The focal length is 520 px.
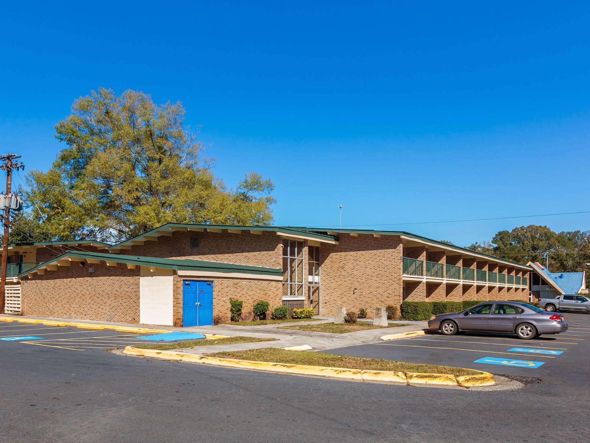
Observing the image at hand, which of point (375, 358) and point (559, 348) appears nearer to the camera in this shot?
point (375, 358)

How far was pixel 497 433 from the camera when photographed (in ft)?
21.4

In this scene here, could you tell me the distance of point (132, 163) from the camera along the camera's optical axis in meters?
43.2

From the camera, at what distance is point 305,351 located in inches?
558

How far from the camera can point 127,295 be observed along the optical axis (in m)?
24.9

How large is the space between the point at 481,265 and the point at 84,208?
117 ft

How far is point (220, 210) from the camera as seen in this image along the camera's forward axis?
4258 centimetres

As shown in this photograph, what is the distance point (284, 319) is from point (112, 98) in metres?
27.4

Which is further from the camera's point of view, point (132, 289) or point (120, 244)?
point (120, 244)

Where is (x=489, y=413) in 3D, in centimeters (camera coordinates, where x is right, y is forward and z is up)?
(279, 764, -276)

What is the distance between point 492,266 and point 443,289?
2008 centimetres

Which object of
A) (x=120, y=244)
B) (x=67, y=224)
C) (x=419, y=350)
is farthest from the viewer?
(x=67, y=224)

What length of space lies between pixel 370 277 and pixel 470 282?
15.0 meters

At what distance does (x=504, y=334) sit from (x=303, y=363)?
12.9 m

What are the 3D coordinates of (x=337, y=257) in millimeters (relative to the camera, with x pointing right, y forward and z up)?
(2616, 33021, -2255)

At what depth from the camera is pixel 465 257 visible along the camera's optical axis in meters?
45.9

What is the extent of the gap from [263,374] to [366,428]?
14.4 feet

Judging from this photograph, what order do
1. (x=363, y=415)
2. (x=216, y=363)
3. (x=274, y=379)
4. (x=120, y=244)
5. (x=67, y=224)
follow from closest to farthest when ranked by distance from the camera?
(x=363, y=415)
(x=274, y=379)
(x=216, y=363)
(x=120, y=244)
(x=67, y=224)

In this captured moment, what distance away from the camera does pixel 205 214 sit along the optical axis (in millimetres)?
42211

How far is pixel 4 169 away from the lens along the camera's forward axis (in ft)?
122

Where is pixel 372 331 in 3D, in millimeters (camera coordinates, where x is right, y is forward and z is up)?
(3198, 21869, -4578)

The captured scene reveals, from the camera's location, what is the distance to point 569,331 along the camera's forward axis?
996 inches

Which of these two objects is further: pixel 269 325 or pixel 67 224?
pixel 67 224
